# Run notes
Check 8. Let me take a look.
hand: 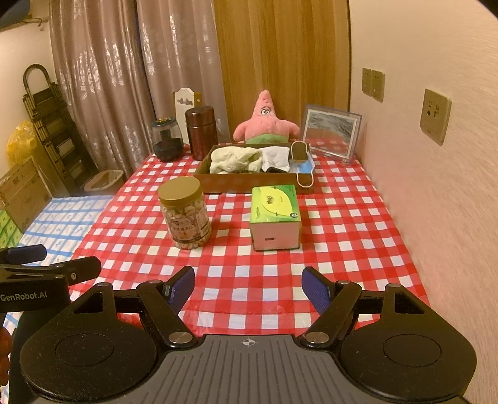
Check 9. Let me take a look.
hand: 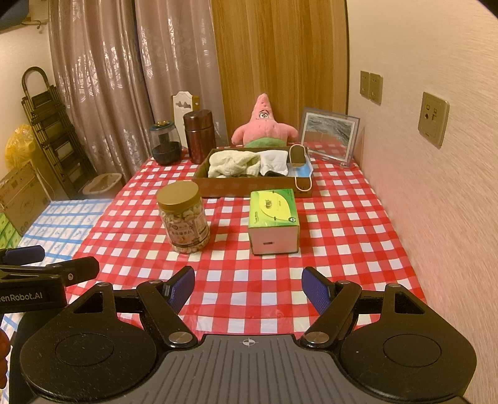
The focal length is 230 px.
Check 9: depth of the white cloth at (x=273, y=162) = 27 inches
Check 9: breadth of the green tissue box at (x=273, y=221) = 4 inches
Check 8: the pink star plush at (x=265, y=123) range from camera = 30 inches
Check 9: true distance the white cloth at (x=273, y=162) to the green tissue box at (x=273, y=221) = 12 inches
